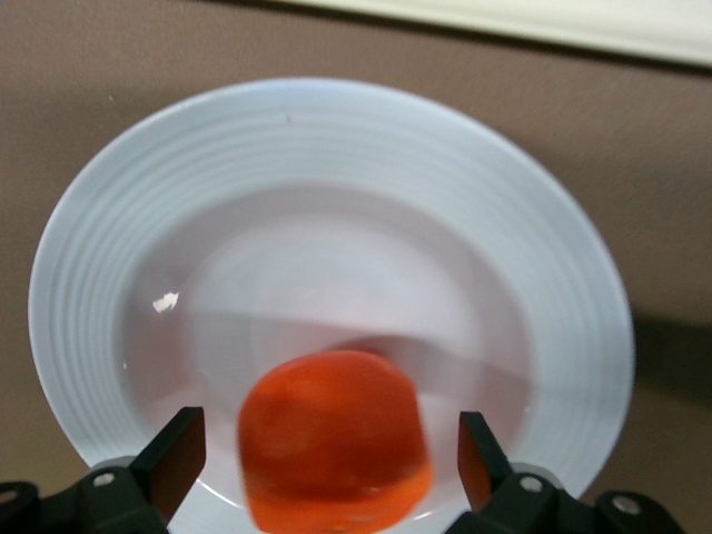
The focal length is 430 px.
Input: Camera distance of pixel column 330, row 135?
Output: 4.9 inches.
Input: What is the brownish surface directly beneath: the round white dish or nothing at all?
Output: The round white dish
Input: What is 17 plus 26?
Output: It's 43.
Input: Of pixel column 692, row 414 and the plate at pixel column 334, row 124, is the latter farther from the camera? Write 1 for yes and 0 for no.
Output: 0
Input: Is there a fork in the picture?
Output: No, there isn't.
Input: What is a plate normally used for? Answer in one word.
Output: Serving
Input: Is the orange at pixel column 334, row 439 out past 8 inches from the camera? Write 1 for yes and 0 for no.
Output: 0
